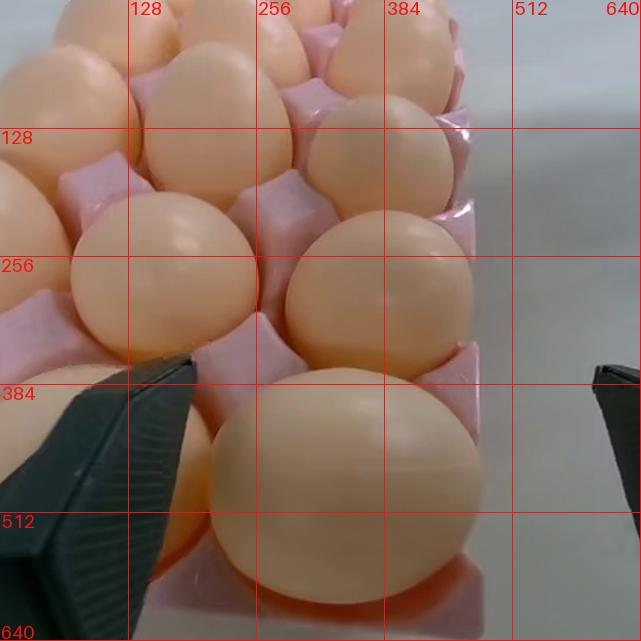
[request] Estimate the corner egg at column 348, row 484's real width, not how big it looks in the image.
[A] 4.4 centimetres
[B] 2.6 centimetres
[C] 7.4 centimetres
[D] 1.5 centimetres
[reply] A
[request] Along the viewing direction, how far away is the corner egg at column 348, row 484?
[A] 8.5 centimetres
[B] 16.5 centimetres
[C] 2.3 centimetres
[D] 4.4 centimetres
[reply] A
